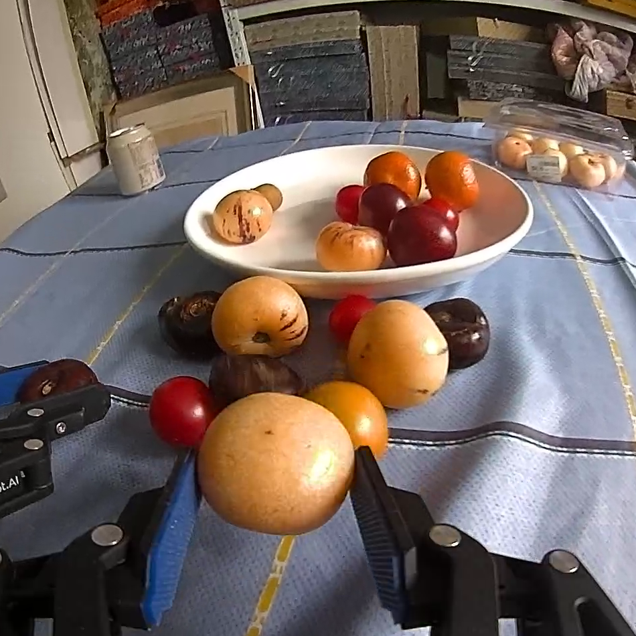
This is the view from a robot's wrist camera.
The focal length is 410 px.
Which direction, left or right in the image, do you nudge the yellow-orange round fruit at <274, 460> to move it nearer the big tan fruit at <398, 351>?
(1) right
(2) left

(1)

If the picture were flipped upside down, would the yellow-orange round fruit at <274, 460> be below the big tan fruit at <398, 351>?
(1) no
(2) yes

(1)

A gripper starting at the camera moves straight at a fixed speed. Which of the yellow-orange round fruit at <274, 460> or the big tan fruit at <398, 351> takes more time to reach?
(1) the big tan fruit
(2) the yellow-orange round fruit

(1)

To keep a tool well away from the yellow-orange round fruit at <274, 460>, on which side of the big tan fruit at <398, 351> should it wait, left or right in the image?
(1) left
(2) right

(2)

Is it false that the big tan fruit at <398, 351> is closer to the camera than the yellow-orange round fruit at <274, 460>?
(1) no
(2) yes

(2)

